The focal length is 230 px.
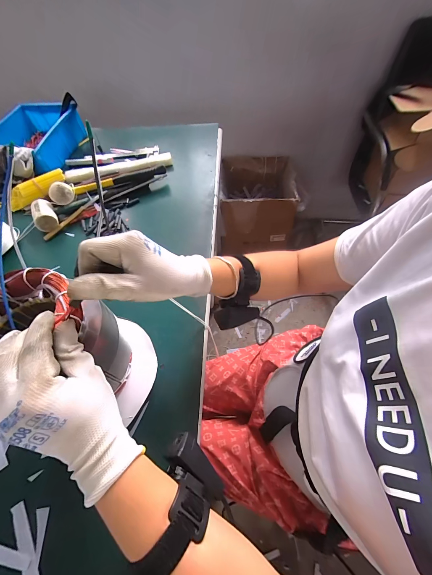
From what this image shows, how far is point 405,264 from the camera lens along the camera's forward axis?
22.4 cm

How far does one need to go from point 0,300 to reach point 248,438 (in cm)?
49.7

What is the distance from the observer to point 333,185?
1.598 metres

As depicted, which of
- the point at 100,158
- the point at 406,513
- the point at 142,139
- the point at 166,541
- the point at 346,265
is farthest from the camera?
the point at 142,139

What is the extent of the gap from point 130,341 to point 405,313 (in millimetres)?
375

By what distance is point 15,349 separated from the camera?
0.195 m

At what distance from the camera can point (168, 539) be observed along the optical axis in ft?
0.603

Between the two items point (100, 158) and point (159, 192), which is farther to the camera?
point (100, 158)

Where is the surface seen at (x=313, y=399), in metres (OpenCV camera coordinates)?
(0.135, 0.156, 0.326)

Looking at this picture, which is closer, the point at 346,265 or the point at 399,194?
the point at 346,265

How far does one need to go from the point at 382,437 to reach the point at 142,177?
27.18 inches

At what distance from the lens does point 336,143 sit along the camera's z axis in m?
1.438

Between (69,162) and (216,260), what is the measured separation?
69.1 centimetres

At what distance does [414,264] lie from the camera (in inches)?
8.54

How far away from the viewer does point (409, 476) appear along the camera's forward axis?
0.164 meters

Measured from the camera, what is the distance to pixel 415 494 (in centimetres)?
15.5

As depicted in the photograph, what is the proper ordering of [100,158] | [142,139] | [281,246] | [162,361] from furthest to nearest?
[281,246] → [142,139] → [100,158] → [162,361]

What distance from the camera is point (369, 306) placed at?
0.247 meters

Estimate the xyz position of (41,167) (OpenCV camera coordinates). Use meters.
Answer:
(-0.497, -0.342, 0.670)

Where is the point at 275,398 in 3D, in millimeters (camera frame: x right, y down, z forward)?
(112, 209, 440)

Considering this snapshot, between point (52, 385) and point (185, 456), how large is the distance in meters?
0.151

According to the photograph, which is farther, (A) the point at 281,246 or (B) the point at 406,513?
(A) the point at 281,246

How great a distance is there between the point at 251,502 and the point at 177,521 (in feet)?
1.202
